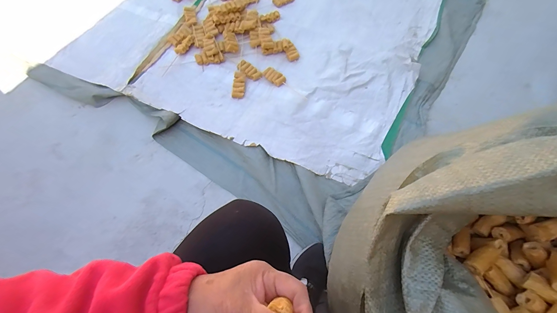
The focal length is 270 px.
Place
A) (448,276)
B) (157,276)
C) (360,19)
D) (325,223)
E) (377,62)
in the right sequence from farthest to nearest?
(360,19), (377,62), (325,223), (448,276), (157,276)

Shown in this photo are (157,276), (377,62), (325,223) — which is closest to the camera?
(157,276)

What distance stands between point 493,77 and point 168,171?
1195mm

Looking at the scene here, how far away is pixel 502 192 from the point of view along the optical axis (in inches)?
8.96

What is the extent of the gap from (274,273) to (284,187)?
1.792ft

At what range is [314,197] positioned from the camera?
0.779 m

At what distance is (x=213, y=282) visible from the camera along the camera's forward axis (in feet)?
0.791

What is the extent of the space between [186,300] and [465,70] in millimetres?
1181

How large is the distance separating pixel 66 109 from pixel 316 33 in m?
0.927

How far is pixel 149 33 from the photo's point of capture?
1.106m

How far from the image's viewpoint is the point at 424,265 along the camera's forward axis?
0.902 ft

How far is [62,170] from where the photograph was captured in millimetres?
854

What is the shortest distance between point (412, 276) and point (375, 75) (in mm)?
818

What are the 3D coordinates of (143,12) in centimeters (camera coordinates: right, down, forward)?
(-55.8, -59.6, 112.9)

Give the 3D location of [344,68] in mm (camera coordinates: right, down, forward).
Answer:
(234, -309, 964)

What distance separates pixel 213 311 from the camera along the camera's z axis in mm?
221

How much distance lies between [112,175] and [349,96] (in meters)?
0.799

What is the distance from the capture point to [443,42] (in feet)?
3.438

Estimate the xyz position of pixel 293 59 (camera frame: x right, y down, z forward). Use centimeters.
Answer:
(5.6, -35.1, 99.4)

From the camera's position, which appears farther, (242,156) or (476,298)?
(242,156)

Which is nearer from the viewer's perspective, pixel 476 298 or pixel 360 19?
pixel 476 298

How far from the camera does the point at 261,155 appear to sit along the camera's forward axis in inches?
32.72
